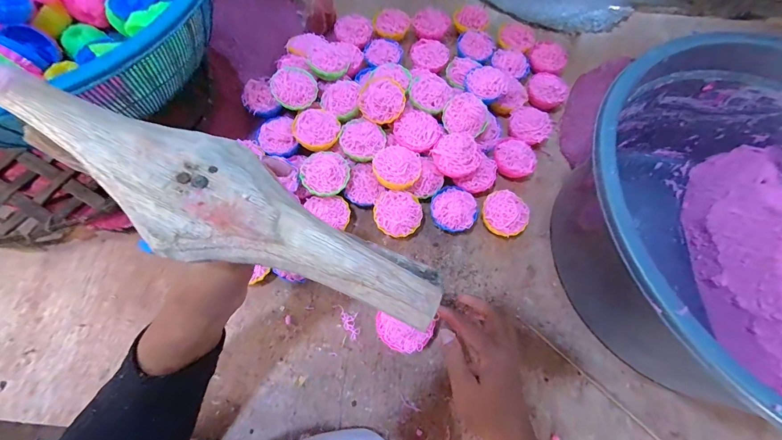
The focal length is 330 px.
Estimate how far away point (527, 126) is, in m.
0.488
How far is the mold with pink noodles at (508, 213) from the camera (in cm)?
44.5
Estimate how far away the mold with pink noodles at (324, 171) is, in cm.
42.1
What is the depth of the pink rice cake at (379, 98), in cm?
44.5
